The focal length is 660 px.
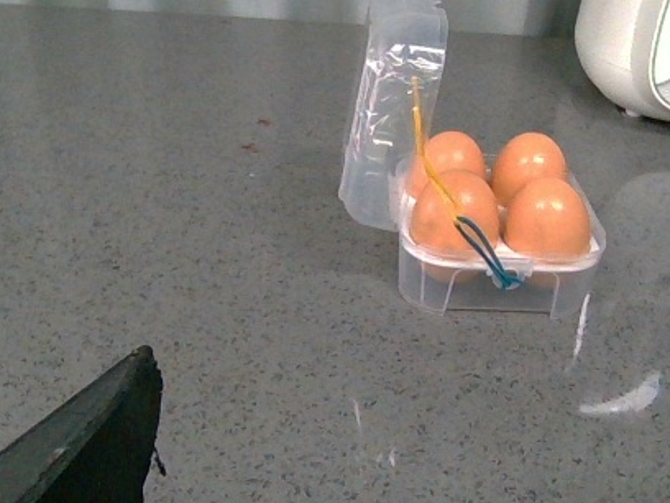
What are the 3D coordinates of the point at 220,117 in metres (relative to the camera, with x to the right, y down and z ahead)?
(-0.089, -0.105, 0.515)

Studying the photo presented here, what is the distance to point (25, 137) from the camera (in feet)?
1.569

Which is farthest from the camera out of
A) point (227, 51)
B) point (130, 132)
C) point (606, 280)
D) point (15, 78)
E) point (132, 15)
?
point (132, 15)

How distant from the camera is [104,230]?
1.235 ft

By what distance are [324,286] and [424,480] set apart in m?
0.122

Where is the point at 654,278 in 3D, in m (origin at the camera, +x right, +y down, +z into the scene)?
(0.175, 0.015, 0.349)

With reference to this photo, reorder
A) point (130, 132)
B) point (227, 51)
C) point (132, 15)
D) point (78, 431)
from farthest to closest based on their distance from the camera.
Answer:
point (132, 15), point (227, 51), point (130, 132), point (78, 431)

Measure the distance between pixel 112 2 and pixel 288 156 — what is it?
0.444 meters

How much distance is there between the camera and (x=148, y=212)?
1.288ft

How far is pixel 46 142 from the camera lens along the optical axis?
1.546ft

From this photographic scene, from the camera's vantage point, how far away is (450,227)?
0.299 m

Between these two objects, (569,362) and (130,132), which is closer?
(569,362)

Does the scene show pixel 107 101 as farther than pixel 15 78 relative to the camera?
No

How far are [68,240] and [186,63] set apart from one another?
30.5 centimetres

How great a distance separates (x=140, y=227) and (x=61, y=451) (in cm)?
31.6

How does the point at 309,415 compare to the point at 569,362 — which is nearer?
the point at 309,415

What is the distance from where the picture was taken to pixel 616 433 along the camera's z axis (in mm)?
261

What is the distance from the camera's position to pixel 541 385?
0.923ft

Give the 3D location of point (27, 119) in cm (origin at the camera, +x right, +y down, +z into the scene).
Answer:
(-23.2, -10.0, 50.3)

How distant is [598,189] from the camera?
0.432 meters

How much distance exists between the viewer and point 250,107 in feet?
1.747

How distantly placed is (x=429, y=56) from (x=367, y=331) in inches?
5.03

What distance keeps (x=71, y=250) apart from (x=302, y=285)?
12.9 cm
